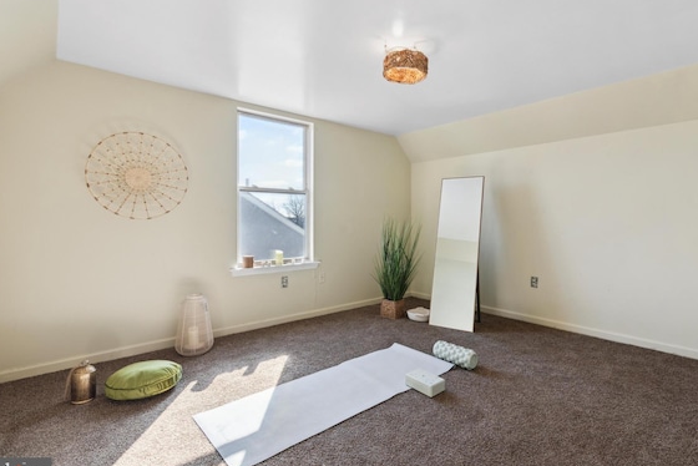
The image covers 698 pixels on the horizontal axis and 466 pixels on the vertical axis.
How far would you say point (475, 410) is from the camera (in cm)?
214

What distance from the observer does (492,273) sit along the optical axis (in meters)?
4.20

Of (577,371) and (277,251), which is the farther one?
(277,251)

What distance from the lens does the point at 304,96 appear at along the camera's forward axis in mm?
3317

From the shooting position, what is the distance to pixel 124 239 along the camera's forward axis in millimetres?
2958

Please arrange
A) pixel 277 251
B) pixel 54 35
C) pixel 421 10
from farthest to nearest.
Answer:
pixel 277 251, pixel 54 35, pixel 421 10

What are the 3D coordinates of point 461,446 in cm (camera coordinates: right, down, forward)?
(58, 109, 181)

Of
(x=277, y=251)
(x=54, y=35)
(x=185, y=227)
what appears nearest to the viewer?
(x=54, y=35)

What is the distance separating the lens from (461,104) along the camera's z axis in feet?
11.4

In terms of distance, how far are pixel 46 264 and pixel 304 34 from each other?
2.48 metres

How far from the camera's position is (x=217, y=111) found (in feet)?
11.1

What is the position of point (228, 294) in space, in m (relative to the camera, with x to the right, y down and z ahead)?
(-1.16, 0.59, 3.51)

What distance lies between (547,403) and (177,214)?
3.20 meters

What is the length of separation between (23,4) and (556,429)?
3.55 metres

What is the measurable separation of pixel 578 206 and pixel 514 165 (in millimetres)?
839

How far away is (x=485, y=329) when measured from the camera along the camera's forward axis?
145 inches

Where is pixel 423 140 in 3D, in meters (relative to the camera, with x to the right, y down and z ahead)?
(1.01, -1.26, 4.64)

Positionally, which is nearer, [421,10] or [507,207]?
[421,10]

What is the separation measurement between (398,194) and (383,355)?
2574mm

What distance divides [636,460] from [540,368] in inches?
40.9

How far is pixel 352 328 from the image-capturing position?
3719mm

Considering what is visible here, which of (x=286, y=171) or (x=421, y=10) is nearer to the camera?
(x=421, y=10)

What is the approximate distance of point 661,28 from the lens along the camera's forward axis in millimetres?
1975
